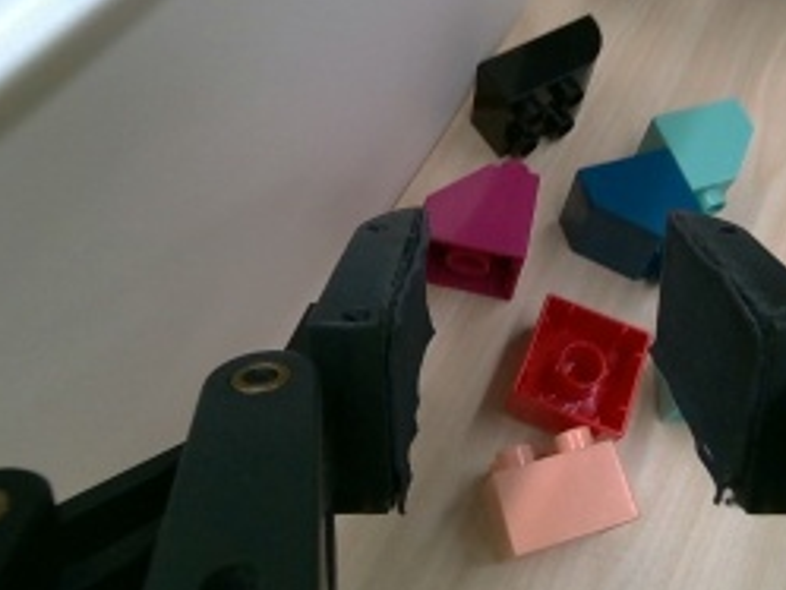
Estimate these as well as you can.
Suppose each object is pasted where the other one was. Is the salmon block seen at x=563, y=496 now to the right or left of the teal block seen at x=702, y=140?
right

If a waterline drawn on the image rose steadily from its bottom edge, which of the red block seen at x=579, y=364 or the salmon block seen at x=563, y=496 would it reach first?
the salmon block

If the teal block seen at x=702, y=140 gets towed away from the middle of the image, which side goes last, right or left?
left

